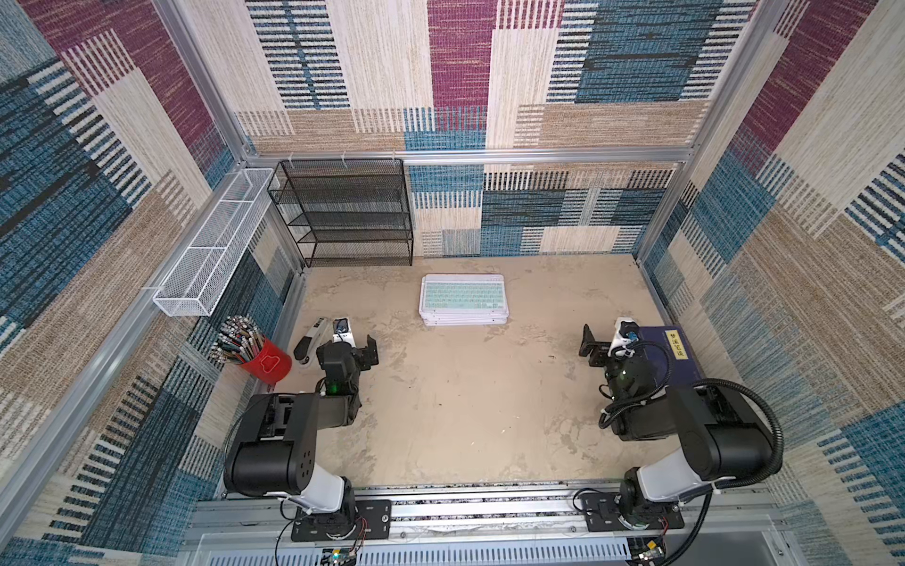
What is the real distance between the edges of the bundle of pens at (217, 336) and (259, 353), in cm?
10.0
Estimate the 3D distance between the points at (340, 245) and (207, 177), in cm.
43.9
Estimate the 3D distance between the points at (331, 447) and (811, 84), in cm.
122.5
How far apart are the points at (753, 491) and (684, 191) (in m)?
0.77
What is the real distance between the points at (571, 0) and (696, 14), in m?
0.27
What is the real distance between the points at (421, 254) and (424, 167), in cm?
33.5
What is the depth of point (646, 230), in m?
1.19
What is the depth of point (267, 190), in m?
0.87
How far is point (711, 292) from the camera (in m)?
0.94
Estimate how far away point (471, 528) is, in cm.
74.3
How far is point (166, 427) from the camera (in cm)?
70.5
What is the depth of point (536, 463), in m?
0.82
